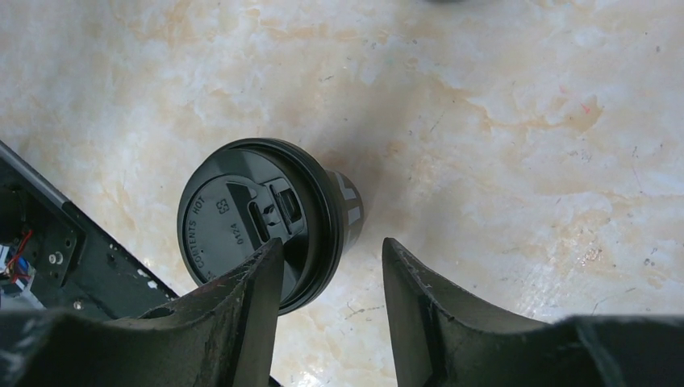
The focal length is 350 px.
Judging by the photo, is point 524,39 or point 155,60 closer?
point 524,39

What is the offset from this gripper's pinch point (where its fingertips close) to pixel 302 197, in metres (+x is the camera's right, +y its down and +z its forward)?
(-0.014, -0.020, 0.004)

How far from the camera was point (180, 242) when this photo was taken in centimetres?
17.9

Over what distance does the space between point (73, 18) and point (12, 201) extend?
201 millimetres

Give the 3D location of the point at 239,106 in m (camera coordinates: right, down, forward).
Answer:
(-0.084, -0.073, 0.284)

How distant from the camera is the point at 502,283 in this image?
0.219 meters

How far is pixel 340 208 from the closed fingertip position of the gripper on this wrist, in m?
0.020

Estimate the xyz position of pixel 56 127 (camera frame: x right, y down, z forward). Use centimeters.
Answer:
(-30.5, -7.3, 36.8)

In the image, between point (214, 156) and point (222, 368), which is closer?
point (222, 368)

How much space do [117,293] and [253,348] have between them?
324mm

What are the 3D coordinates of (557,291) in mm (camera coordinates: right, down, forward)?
(130, 58, 208)

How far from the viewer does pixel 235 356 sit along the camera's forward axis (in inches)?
3.02

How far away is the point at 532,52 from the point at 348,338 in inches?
8.93

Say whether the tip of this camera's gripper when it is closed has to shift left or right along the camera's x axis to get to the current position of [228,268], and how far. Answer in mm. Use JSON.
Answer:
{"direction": "left", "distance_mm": 52}

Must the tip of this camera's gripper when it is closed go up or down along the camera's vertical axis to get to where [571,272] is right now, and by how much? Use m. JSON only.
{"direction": "down", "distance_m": 0.025}

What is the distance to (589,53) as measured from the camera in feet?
0.648

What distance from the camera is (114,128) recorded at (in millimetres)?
337

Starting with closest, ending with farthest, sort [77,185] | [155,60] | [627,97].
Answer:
[627,97], [155,60], [77,185]

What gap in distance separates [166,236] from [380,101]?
0.746 ft

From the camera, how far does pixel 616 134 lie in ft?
0.638

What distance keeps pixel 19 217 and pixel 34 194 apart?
27 millimetres

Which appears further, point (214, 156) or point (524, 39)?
point (524, 39)

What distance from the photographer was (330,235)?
0.159 m

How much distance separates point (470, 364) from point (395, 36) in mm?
228

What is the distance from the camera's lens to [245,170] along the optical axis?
16.2 centimetres

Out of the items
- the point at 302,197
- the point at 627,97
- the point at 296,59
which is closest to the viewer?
the point at 302,197

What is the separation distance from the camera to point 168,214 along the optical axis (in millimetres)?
316
